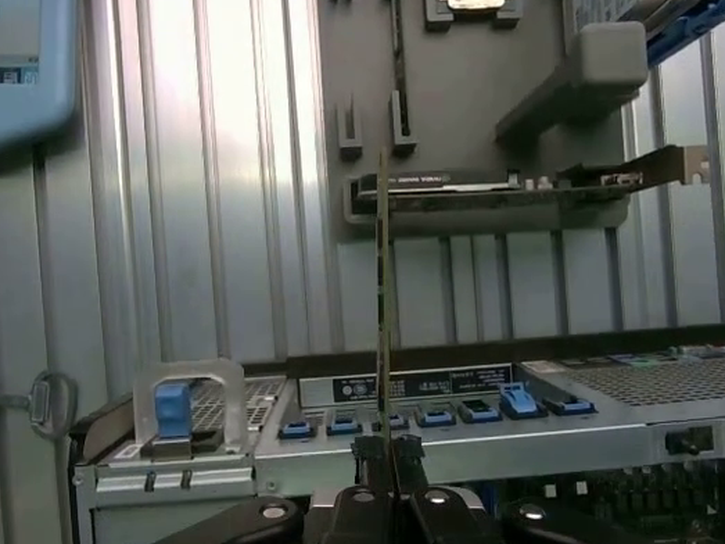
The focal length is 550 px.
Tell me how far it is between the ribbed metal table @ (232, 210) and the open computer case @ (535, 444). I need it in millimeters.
253 mm.

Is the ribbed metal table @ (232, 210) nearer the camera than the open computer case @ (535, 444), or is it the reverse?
The open computer case.

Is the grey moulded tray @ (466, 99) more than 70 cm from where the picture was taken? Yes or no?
No.

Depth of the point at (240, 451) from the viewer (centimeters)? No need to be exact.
22 cm.

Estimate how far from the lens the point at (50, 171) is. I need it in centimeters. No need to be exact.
37 cm.

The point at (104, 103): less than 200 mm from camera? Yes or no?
No.

